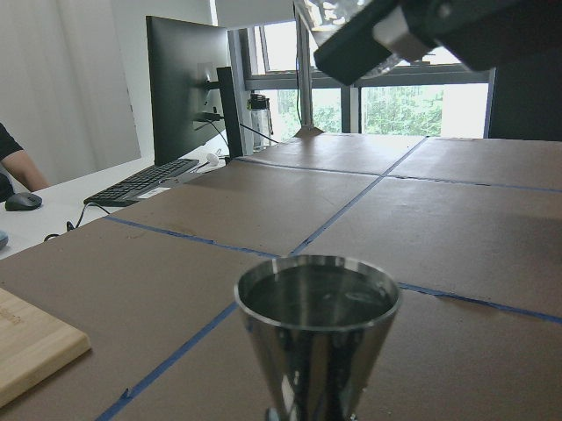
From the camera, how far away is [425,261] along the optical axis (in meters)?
0.52

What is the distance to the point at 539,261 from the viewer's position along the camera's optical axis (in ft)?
1.63

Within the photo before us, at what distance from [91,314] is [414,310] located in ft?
1.17

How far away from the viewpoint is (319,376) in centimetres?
14.0

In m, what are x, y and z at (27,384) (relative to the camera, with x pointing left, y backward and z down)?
(0.224, -0.359, 0.152)

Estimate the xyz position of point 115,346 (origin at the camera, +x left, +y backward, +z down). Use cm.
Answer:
(16.7, -41.0, 13.4)

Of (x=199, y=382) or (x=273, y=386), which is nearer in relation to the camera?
(x=273, y=386)

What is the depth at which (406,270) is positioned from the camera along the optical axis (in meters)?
0.50

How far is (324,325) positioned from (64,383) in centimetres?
30.9

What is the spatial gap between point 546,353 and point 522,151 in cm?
74.3

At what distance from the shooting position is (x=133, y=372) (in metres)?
0.37

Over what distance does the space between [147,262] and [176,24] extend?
0.62 metres

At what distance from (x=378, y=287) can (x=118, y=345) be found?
0.34m

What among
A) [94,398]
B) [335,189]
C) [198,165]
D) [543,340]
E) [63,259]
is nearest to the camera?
[94,398]

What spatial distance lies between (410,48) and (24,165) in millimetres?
1687

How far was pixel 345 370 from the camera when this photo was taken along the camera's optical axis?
0.14 m

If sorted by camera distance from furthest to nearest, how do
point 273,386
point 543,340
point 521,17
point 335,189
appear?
point 335,189 > point 543,340 > point 273,386 > point 521,17

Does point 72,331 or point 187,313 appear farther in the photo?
point 187,313

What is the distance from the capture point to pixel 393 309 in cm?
14.4

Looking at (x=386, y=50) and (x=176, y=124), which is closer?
(x=386, y=50)

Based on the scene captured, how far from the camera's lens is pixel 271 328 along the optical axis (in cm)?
13.8

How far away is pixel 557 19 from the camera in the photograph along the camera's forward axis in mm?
111

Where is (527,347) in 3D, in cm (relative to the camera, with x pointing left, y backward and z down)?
(-21.9, -36.3, 12.1)
